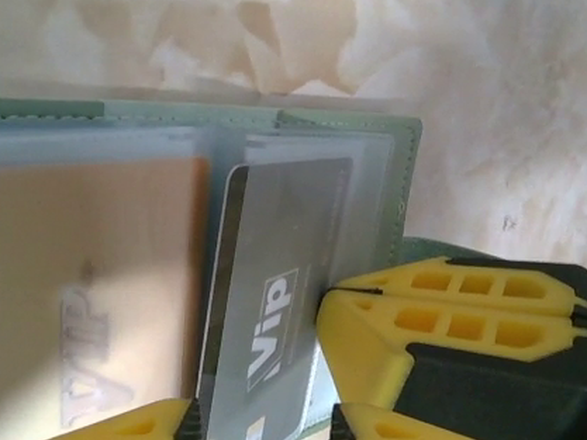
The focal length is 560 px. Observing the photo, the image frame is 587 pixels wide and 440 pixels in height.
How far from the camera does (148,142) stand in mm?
102

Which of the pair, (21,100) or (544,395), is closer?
(21,100)

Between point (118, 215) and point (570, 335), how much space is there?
101 millimetres

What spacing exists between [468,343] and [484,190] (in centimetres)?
11.7

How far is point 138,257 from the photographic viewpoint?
10.5cm

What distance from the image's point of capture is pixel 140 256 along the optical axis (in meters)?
0.106

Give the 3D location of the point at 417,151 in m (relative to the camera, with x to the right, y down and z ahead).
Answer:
(0.039, -0.022, 0.180)

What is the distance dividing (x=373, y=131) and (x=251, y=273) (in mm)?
60

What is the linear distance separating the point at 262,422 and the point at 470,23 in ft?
0.470

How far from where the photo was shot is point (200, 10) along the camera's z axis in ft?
0.367

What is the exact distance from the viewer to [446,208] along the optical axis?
0.693ft

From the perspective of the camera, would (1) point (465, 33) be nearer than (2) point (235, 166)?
No

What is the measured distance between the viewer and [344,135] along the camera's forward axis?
0.146 meters

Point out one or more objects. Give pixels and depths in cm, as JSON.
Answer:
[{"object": "tan card", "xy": [47, 291], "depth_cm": 9.2}]

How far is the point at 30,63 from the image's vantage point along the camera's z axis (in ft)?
0.299

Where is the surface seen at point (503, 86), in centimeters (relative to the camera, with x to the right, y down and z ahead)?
(8.0, -5.1, 21.6)

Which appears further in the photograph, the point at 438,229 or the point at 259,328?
the point at 438,229

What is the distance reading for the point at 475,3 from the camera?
0.186 metres
